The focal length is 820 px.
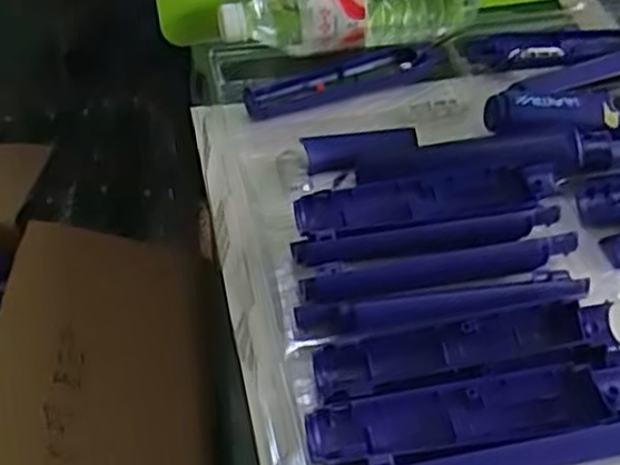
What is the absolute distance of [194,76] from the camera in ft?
2.18

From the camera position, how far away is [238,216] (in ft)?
1.75

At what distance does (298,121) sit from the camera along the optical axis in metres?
0.64

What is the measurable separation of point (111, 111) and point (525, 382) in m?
0.89

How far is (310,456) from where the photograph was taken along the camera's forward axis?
0.39 meters

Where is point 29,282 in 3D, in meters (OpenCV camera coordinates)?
(-0.253, 0.045, 0.742)

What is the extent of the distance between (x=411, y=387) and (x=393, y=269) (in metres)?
0.09

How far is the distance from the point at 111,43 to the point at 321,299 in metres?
1.01

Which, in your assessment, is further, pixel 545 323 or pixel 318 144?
pixel 318 144

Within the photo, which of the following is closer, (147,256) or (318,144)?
(318,144)

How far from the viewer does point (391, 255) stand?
49.6cm

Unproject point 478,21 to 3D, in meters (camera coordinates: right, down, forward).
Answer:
(0.152, -0.191, 0.735)

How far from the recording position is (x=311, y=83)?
26.02 inches

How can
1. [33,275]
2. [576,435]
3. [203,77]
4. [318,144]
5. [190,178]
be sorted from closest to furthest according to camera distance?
1. [576,435]
2. [318,144]
3. [203,77]
4. [33,275]
5. [190,178]

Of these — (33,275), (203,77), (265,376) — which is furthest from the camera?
(33,275)

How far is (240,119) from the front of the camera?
64.8 cm

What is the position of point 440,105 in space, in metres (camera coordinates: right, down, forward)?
(0.105, -0.102, 0.654)

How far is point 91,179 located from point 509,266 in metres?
0.71

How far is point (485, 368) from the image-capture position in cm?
41.9

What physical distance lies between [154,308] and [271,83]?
226mm

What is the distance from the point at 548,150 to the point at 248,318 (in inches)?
9.28

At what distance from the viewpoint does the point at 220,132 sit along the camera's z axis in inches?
24.44
